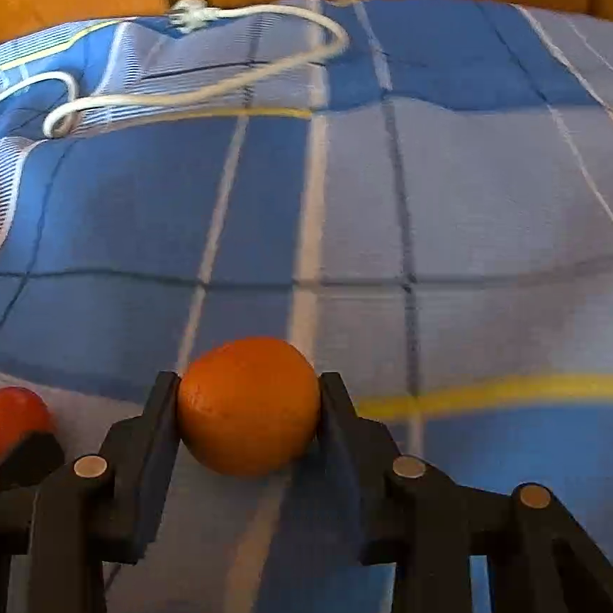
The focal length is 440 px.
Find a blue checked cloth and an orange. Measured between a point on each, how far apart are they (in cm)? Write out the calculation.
Blue checked cloth: at (546, 234), depth ≈ 14.1 cm
Orange: at (251, 394), depth ≈ 9.7 cm
Difference in the image plane ≈ 12.3 cm
Depth difference = 14.1 - 9.7 = 4.4 cm
Total distance = √(difference in the image plane² + depth difference²) = √(12.3² + 4.4²) = 13.1 cm
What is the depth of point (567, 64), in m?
0.201
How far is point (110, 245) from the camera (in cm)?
18.7
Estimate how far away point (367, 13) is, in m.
0.273
